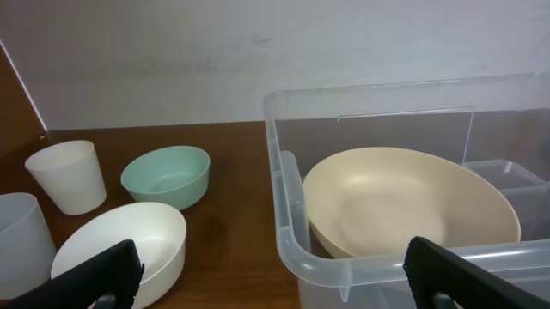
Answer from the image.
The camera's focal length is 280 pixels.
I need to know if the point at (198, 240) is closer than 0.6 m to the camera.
Yes.
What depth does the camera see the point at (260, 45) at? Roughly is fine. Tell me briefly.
About 0.56 m from the camera.
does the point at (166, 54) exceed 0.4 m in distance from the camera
Yes.
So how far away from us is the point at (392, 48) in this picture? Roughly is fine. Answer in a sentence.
The depth is 0.55 m.
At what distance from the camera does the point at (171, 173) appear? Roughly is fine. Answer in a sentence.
Its depth is about 0.44 m.
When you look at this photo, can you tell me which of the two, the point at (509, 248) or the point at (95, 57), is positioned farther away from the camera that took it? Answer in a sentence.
The point at (95, 57) sits farther back.
